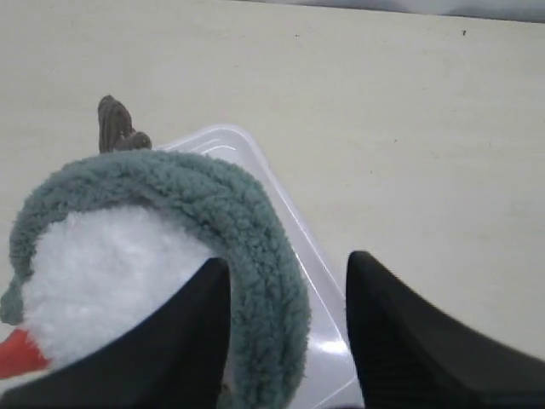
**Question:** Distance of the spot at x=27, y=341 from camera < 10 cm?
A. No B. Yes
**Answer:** A

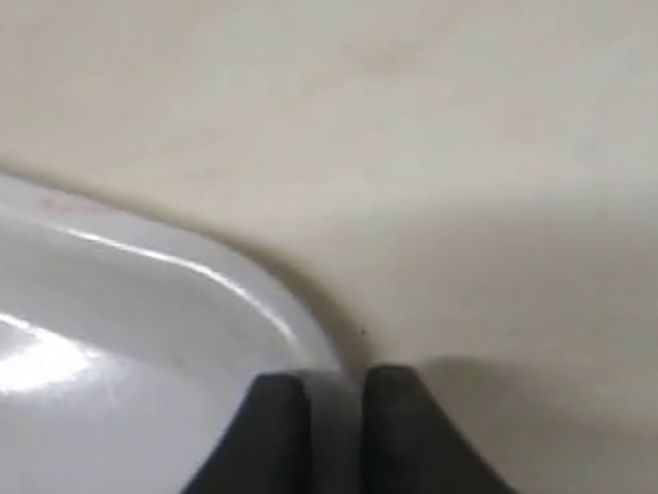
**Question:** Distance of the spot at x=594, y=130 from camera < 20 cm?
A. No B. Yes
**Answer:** B

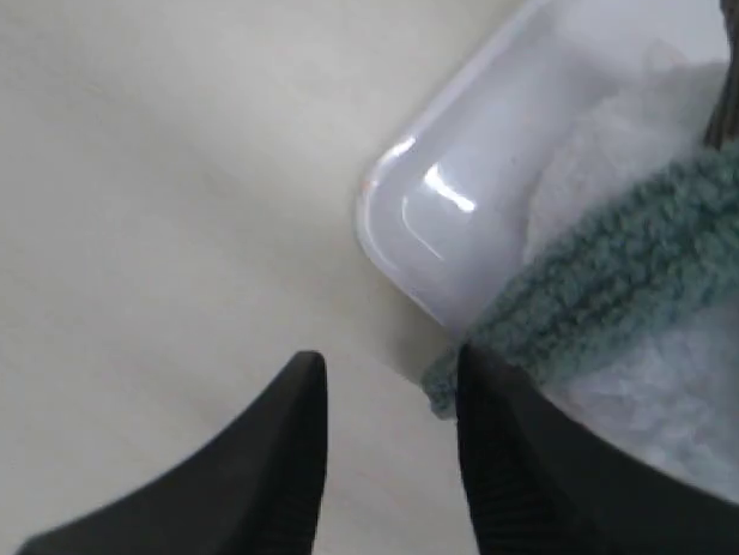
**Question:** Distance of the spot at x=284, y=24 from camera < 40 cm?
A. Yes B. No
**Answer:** A

